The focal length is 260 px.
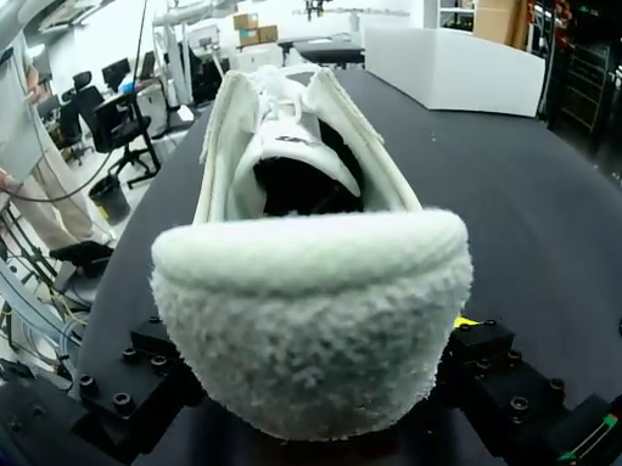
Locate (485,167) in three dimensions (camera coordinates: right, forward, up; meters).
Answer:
(0.193, 0.233, 0.071)

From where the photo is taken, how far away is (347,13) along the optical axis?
2786 millimetres

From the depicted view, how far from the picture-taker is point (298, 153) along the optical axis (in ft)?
0.34

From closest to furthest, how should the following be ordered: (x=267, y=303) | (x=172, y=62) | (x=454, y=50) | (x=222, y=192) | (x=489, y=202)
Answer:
1. (x=267, y=303)
2. (x=222, y=192)
3. (x=489, y=202)
4. (x=454, y=50)
5. (x=172, y=62)

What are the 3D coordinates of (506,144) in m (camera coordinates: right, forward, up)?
(0.280, 0.275, 0.124)

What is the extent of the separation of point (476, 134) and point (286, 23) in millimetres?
3975

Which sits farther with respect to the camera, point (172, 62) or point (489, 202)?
point (172, 62)

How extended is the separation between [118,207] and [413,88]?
1805 millimetres

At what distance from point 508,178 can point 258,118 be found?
0.26 metres

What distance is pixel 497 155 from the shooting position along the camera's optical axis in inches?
9.87

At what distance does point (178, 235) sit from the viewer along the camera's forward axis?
0.04 meters

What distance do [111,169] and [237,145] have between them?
2.61 meters

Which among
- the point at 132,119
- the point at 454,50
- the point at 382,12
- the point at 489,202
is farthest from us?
the point at 382,12

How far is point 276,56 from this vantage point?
2.98 m

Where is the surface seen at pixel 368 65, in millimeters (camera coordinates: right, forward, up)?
(153, 587, 460)

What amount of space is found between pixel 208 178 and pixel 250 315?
6.9 centimetres

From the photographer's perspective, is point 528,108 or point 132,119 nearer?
point 528,108

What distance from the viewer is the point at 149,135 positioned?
5.085 ft

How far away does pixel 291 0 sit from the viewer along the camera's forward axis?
8.559 ft

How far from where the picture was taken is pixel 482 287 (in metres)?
0.14

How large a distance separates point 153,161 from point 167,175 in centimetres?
177.0

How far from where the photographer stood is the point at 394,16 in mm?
2807

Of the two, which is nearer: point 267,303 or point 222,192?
point 267,303
